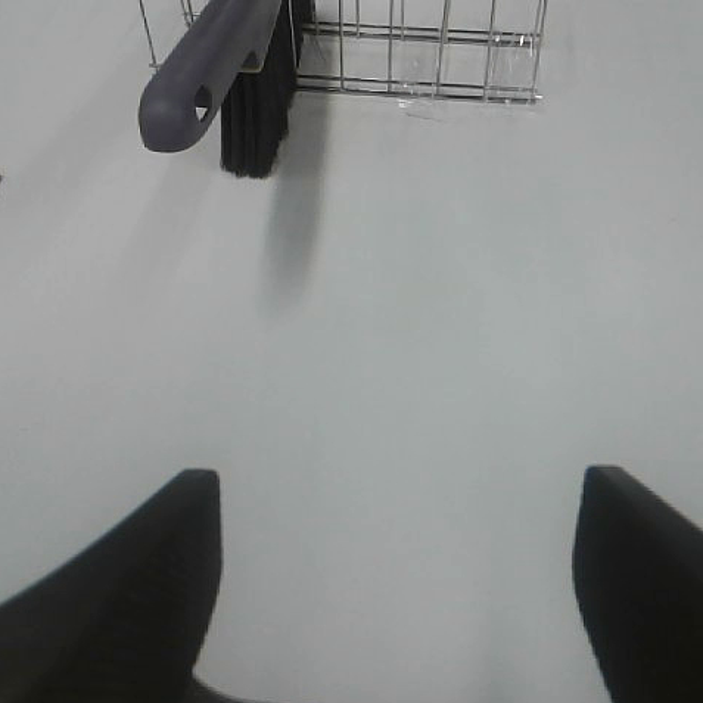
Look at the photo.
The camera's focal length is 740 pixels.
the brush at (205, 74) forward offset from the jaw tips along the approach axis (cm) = 27.2
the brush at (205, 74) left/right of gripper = left
